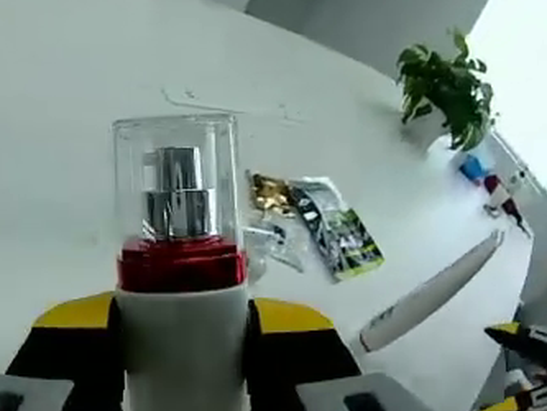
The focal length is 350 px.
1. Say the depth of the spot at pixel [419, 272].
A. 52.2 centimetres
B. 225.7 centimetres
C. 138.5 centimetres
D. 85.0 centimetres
A
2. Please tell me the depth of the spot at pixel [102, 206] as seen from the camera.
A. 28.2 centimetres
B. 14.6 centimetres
A
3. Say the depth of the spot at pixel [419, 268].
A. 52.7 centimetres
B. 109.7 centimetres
A
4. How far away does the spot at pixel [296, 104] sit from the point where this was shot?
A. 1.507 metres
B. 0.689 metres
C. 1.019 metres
B
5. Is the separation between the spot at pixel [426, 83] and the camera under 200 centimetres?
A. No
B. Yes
B
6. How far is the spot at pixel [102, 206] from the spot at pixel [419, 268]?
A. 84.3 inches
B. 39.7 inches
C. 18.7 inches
C
